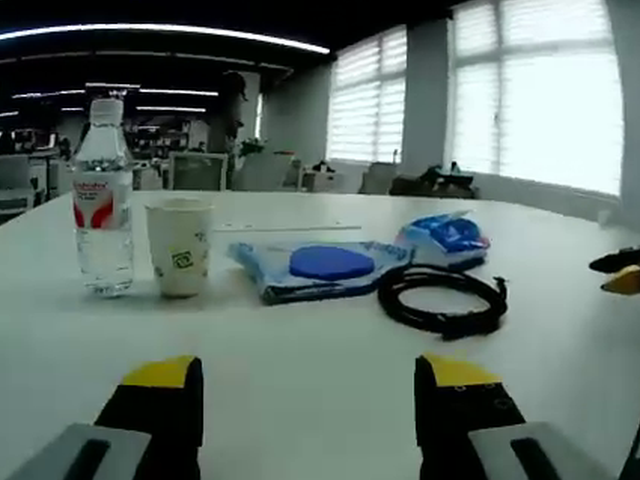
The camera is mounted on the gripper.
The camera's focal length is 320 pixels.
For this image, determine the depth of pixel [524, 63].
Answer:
approximately 191.5 centimeters
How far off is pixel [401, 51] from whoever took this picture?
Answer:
approximately 342.8 centimeters
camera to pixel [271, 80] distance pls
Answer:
approximately 615.7 centimeters
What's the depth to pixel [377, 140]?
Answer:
approximately 394.3 centimeters
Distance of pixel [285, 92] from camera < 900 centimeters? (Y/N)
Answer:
Y
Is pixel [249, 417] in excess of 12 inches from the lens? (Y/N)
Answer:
N
